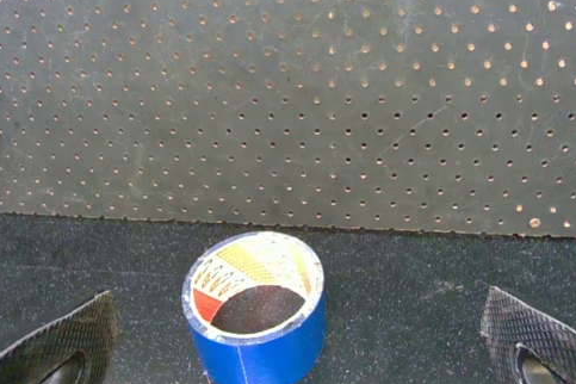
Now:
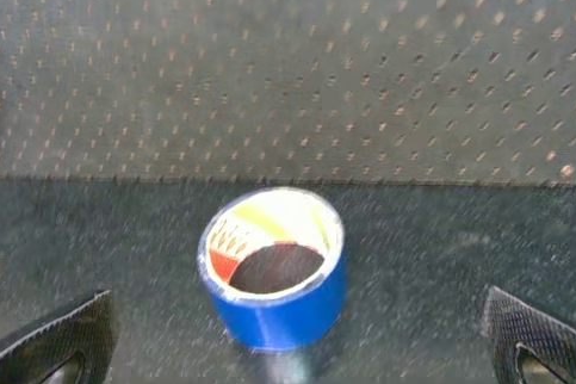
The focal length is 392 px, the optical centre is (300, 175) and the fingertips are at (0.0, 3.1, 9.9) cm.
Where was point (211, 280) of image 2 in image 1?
[194, 318]
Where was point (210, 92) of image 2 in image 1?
[202, 138]
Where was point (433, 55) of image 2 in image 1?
[409, 113]
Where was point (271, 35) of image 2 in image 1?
[262, 88]
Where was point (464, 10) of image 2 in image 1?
[437, 74]
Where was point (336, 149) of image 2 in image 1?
[320, 196]
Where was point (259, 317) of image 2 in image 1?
[240, 357]
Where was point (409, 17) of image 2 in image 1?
[388, 78]
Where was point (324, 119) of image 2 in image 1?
[309, 168]
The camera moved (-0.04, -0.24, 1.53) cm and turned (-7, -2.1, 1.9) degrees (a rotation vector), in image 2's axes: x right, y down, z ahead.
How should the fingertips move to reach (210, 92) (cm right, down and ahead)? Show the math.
Same point in image 1: (202, 138)
Lens distortion: small
With the camera's turn undone = (202, 138) rotated by (7, 2.1, -1.9) degrees = (213, 93)
Disparity in x = 213 − 210 = 3 px, too small to triangulate
Estimated depth ≈ 32.5 cm
Right of the camera = (x − centre x) × depth / focal length = (210 − 300) × 32.5 / 392 = -7.5 cm
Down from the camera = (y − centre y) × depth / focal length = (92 − 175) × 32.5 / 392 = -6.9 cm
Offset = (right, down, depth) − fingertips = (-7.5, -6.9, 32.5) − (0.0, 3.1, 9.9) = (-7.5, -10.0, 22.6) cm
Is that point where the fingertips would close? no
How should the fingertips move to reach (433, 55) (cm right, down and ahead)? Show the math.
Same point in image 1: (409, 113)
Lens distortion: small
With the camera's turn undone = (409, 113) rotated by (7, 2.1, -1.9) degrees = (425, 58)
Disparity in x = 425 − 433 = -8 px, too small to triangulate
Estimated depth ≈ 27.8 cm
Right of the camera = (x − centre x) × depth / focal length = (433 − 300) × 27.8 / 392 = 9.4 cm
Down from the camera = (y − centre y) × depth / focal length = (55 − 175) × 27.8 / 392 = -8.5 cm
Offset = (right, down, depth) − fingertips = (9.4, -8.5, 27.8) − (0.0, 3.1, 9.9) = (9.4, -11.6, 17.9) cm
Is that point where the fingertips would close? no
